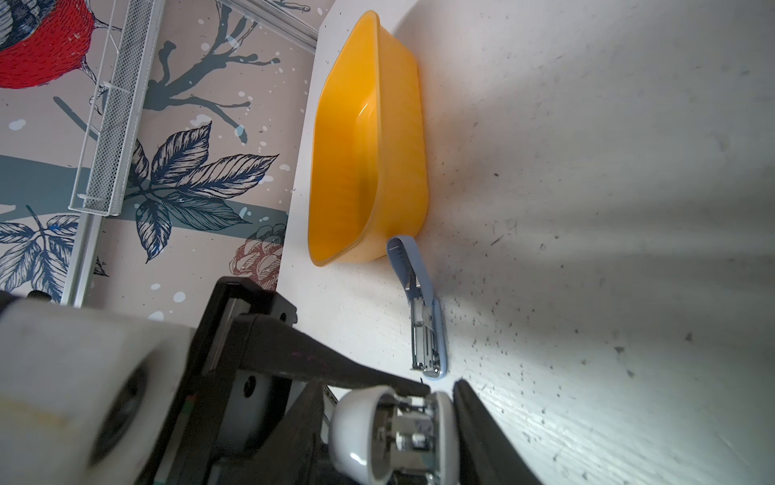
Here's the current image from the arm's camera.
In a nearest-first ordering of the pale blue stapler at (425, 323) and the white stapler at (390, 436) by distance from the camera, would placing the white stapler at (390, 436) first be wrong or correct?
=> correct
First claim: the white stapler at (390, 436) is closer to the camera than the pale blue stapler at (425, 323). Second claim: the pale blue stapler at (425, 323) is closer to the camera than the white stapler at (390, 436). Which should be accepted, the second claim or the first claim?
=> the first claim
